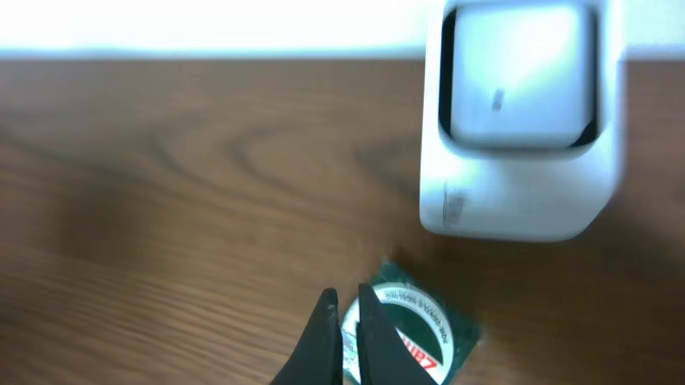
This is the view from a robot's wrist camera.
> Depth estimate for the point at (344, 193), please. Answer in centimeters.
24.5 centimeters
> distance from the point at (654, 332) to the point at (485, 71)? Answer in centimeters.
15.9 centimeters
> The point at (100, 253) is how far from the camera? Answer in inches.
10.4 inches
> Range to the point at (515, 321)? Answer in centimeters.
19.1 centimeters
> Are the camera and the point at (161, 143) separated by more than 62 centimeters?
No
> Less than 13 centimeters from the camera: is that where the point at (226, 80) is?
No
